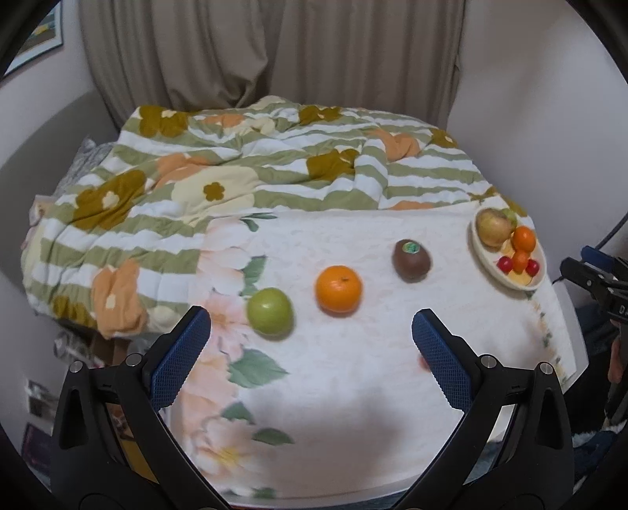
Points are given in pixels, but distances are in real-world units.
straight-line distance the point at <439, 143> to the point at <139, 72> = 64.7 in
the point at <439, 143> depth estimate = 38.7 in
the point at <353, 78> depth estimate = 45.2 in
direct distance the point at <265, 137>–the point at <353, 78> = 29.4 in
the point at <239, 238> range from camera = 14.4 in
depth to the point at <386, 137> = 35.1 in
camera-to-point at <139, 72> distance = 32.6 in
